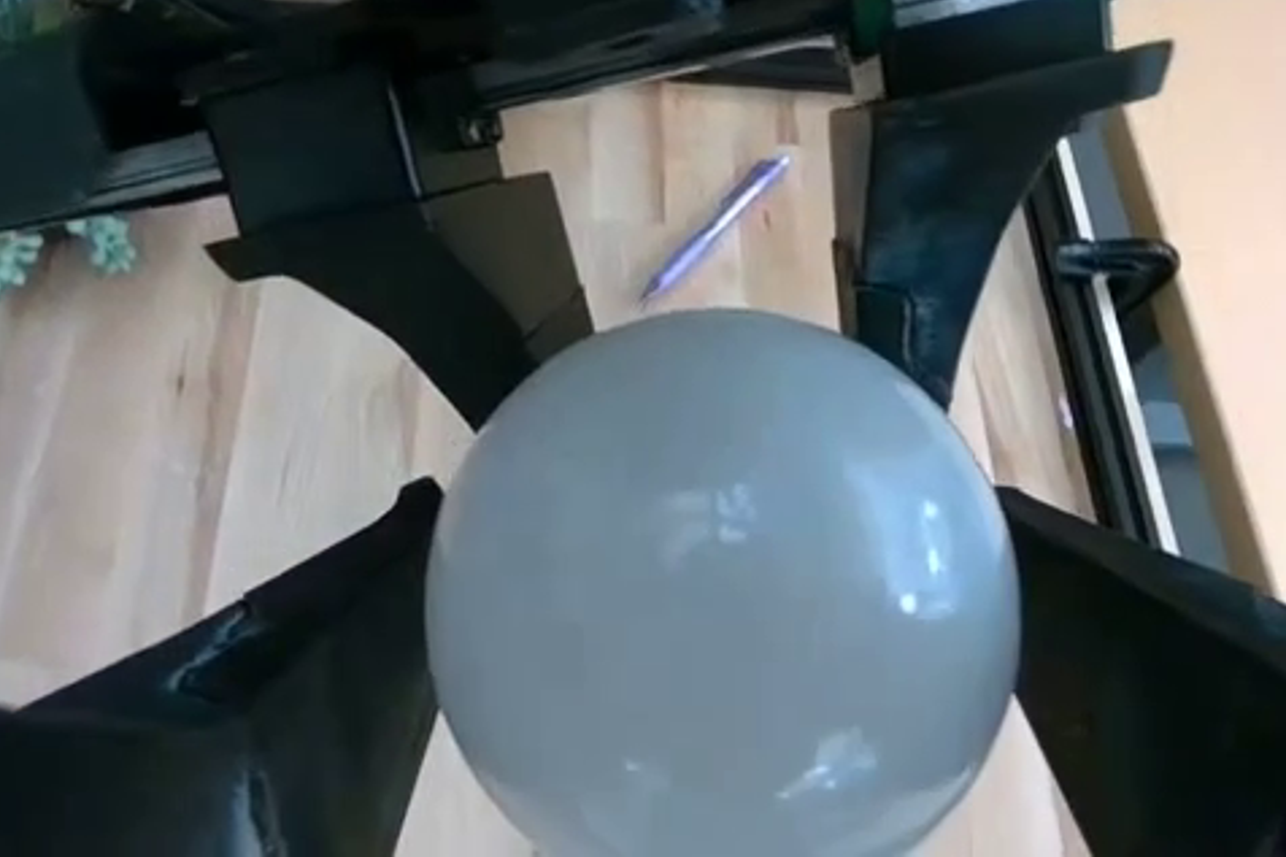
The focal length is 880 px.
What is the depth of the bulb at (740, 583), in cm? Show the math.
True size ≈ 5.7 cm
Edge pixels: (430, 583), (1014, 583)
Size in pixels = 1014 - 430 = 584 px
Depth = focal length * true size / size in pixels = 880 * 5.7 / 584 = 8.6 cm
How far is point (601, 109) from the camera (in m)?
0.549
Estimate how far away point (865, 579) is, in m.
0.080
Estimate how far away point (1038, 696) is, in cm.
9.2
